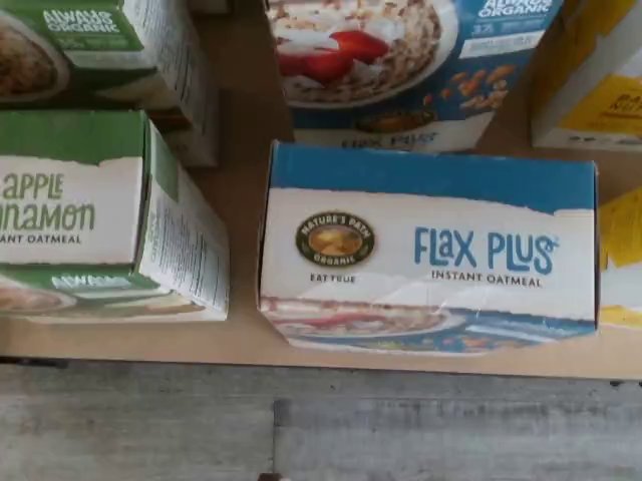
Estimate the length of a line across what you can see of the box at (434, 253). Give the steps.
Real span ≈ 12.2 cm
Edges: (262, 244), (595, 263)
Apparent span = √((595 − 262)² + (263 − 244)²) = 334 px
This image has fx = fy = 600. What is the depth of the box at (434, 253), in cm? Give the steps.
Distance = focal length × real span ÷ apparent span = 600 × 12.2 ÷ 334 = 21.9 cm
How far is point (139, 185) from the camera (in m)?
0.23
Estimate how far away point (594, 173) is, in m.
0.23
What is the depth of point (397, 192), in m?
0.23
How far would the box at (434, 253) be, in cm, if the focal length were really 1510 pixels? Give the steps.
Distance = focal length × real span ÷ apparent span = 1510 × 12.2 ÷ 334 = 55.2 cm
